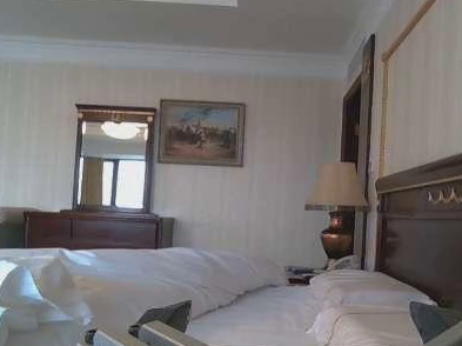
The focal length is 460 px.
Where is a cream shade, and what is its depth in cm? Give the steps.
Position in the image: (336, 192)
Endpoints: (336, 162), (336, 210)
Apparent span = 210 − 162 = 48 px
Real span ≈ 31.6 cm
Depth = focal length × real span ÷ apparent span = 460 × 31.6 ÷ 48 = 302.8 cm
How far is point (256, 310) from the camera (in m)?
1.796
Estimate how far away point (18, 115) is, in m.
4.195
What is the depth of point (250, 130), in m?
4.287
